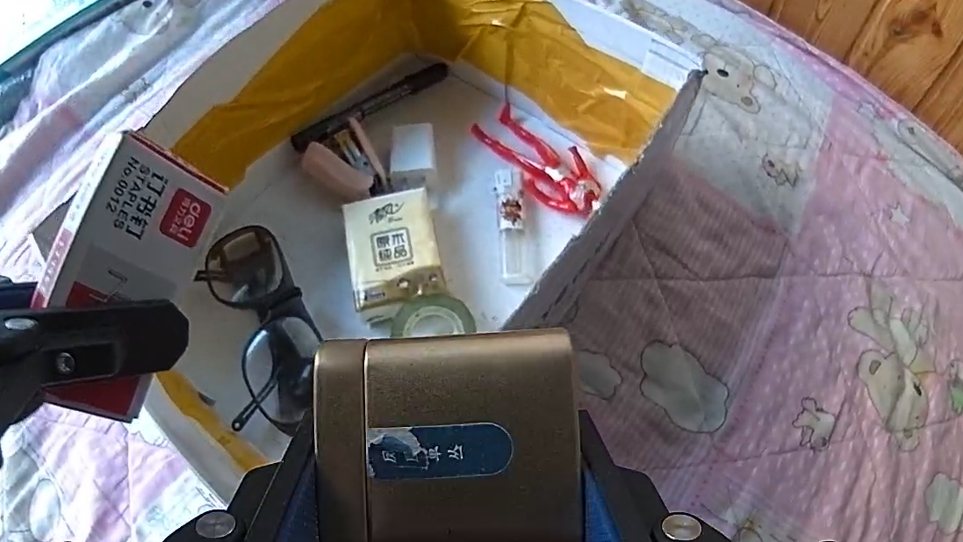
(1) For the green tape roll to reach the blue label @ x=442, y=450, which depth direction relative to the camera is needed: farther or closer?
Solution: closer
(2) Given the blue label, is the green tape roll down or up from it in the picture?
Solution: up
